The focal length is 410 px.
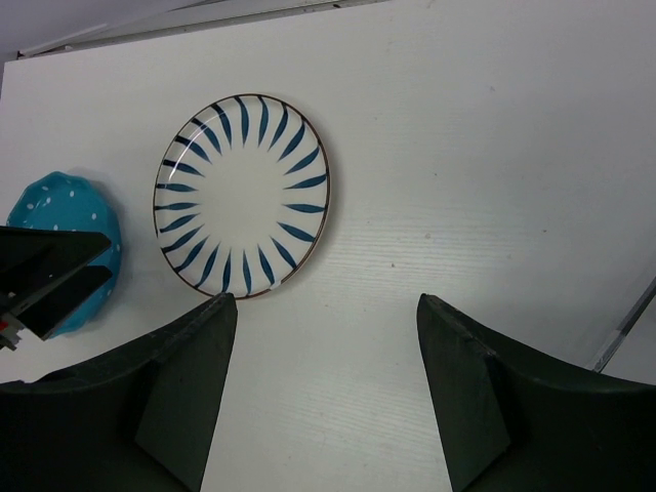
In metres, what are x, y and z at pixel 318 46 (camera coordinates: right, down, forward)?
(-0.006, -0.193, 0.392)

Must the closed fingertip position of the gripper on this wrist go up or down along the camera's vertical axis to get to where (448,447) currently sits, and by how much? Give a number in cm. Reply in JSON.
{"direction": "down", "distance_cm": 3.5}

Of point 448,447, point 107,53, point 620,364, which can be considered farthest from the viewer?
point 107,53

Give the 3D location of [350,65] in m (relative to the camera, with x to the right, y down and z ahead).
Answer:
(0.024, -0.168, 0.378)

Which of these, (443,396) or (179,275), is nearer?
(443,396)

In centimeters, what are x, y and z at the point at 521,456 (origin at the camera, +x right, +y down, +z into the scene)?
(3.4, 3.6, 6.8)

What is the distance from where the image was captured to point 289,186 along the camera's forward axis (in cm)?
38.2

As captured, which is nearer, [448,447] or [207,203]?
[448,447]

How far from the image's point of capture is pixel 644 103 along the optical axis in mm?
290

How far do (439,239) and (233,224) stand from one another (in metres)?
0.199

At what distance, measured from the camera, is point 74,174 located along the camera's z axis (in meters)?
0.503

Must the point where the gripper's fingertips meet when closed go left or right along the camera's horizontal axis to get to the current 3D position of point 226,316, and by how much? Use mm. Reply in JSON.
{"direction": "left", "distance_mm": 33}

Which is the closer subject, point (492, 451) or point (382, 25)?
point (492, 451)

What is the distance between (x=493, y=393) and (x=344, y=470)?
0.317 m

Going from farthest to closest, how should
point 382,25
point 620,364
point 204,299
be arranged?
point 204,299 > point 382,25 > point 620,364

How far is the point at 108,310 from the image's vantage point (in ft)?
1.521

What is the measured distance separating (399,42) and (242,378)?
0.347 m

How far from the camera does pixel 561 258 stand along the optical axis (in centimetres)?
30.1

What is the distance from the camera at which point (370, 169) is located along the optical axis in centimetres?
36.2

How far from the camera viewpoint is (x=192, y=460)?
10.3 centimetres

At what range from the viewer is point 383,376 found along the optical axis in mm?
343

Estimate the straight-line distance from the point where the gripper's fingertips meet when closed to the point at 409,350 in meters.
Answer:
0.212

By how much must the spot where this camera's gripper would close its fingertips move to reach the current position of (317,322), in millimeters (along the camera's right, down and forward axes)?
(-7, 50, 220)

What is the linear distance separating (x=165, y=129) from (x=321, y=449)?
37.2cm

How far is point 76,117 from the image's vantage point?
0.512 m

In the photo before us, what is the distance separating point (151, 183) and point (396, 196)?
0.917 ft

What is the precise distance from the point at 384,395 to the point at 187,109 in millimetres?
359
